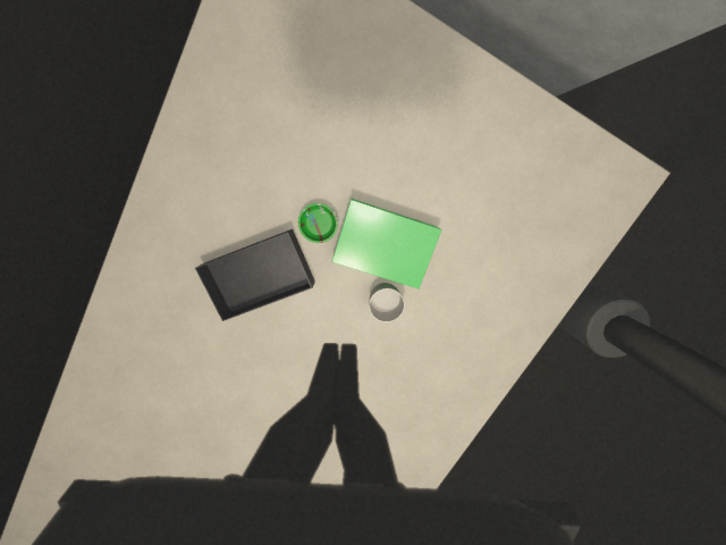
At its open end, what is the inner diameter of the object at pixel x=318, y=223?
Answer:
Approx. 46 millimeters.
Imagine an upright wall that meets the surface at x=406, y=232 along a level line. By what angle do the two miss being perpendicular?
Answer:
Approx. 0 degrees.
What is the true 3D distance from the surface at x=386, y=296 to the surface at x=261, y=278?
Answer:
Approx. 176 millimeters.
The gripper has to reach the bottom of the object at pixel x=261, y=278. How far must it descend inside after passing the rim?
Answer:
Approx. 30 millimeters.
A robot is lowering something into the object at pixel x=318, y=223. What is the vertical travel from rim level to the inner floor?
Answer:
Approx. 12 millimeters.
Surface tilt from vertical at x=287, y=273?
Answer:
Approx. 90 degrees.
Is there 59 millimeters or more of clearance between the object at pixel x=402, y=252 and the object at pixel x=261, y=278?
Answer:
No.
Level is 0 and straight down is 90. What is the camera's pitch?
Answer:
Approx. 75 degrees.
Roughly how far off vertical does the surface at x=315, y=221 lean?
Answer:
Approx. 90 degrees.
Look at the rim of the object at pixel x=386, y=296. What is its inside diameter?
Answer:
Approx. 45 millimeters.
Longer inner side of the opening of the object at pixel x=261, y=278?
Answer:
Approx. 128 millimeters.
